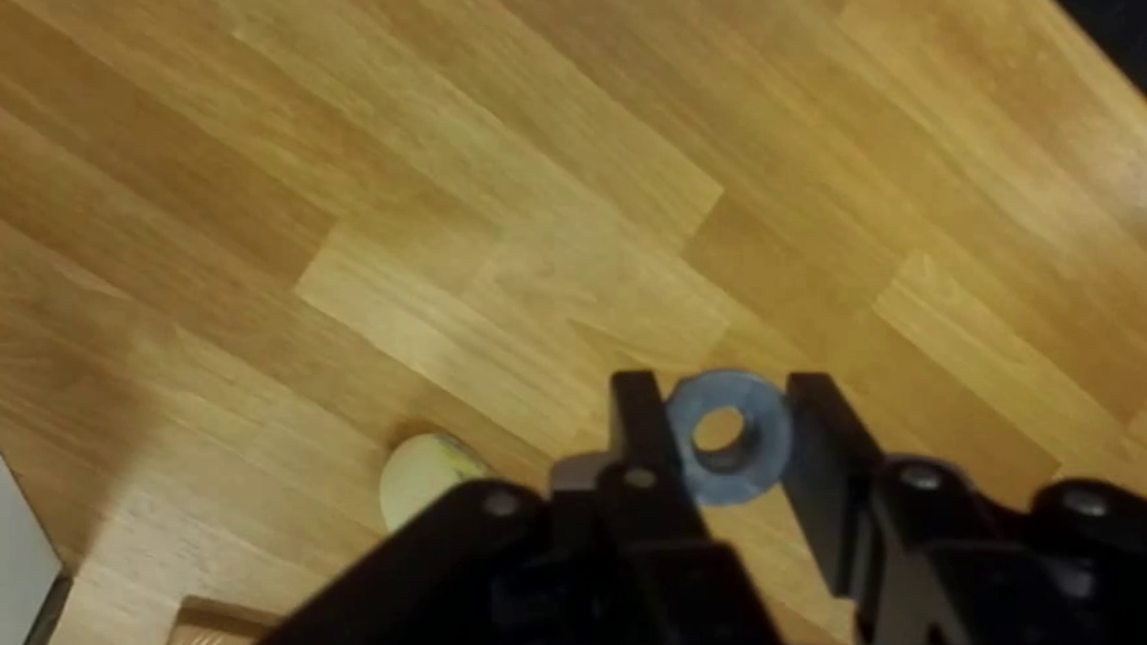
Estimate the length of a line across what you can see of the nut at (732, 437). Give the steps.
Real size ≈ 2.4 cm
Edge pixels: (718, 370), (747, 503)
Size in the image = sqrt((747 - 718)^2 + (503 - 370)^2) = 136 px
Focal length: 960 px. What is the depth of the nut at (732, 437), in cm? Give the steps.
Distance from the camera = focal length * real size / size in the image = 960 * 2.4 / 136 = 16.9 cm
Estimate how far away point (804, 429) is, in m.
0.158
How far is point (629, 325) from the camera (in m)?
0.328
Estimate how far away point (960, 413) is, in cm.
36.9
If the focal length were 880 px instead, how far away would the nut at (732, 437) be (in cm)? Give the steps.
Distance from the camera = focal length * real size / size in the image = 880 * 2.4 / 136 = 15.5 cm
